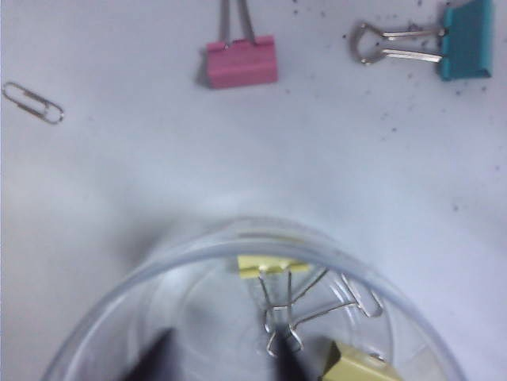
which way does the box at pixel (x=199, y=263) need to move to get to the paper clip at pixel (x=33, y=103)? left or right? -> Left.
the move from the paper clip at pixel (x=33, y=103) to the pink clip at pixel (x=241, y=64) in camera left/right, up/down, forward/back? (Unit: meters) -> 0.083 metres to the right, then 0.010 metres up, then 0.015 metres back.
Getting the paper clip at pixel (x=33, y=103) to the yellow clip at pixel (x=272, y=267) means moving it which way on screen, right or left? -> Right.
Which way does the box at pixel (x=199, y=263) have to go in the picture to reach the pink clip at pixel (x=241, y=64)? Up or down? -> Up.
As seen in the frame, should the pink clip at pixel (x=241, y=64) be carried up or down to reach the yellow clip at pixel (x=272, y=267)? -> Down.
